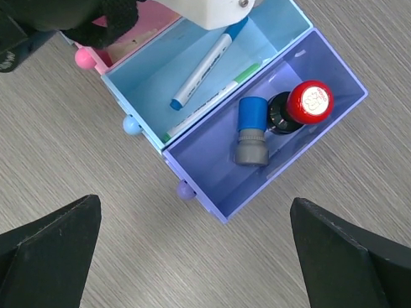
How much distance lies between pixel (360, 297) and the red cap at (310, 102), point to point, in millimetres? Tell me briefly.

Approximately 204 mm.

I'm trying to figure out if the red cap at (310, 102) or pixel (392, 60) is closer to the camera. Which? Answer in a sentence.

The closer one is the red cap at (310, 102).

closer to camera: pixel (193, 128) or pixel (177, 178)? Answer in a sentence.

Pixel (193, 128) is closer to the camera.

Which of pixel (31, 67) and pixel (360, 297) is the camera farther from? Tell me briefly.

pixel (31, 67)

